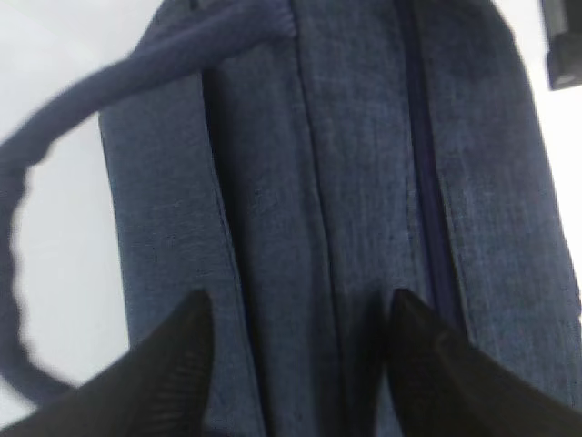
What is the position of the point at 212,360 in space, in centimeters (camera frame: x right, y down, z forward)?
(-2.0, 4.0, 11.5)

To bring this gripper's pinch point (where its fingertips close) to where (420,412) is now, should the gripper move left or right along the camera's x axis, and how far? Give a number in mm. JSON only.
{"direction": "right", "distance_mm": 24}

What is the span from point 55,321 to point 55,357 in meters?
0.021

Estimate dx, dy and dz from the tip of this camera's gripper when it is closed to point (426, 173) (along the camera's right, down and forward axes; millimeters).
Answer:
(39, -45, 19)

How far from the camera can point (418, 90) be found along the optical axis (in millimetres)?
141

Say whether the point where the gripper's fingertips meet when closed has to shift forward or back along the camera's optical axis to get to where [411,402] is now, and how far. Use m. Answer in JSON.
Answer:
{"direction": "back", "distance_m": 0.022}

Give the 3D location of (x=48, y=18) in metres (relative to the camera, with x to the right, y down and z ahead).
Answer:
(-0.163, -0.124, 0.303)

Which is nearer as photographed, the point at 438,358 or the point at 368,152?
the point at 438,358

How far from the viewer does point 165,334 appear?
0.305ft

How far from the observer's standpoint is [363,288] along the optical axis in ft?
0.393

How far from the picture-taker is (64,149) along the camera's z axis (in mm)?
293

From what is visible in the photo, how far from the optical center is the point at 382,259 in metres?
0.125

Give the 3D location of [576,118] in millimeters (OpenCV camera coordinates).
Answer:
(237, -71, 375)

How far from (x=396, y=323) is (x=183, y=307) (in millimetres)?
51

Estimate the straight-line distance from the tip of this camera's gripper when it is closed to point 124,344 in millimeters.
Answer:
204

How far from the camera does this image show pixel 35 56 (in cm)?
29.8

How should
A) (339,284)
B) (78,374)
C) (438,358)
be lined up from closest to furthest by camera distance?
(438,358), (339,284), (78,374)

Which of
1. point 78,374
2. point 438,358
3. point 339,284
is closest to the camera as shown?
point 438,358

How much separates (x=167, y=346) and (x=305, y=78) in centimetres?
7.5

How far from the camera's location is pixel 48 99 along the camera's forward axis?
0.969 feet

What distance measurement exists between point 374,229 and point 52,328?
0.239m

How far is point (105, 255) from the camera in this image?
0.289 metres

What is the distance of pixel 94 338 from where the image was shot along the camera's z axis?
0.282 m

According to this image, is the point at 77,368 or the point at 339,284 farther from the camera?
the point at 77,368

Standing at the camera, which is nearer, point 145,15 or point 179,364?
point 179,364

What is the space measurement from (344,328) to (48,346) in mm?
235
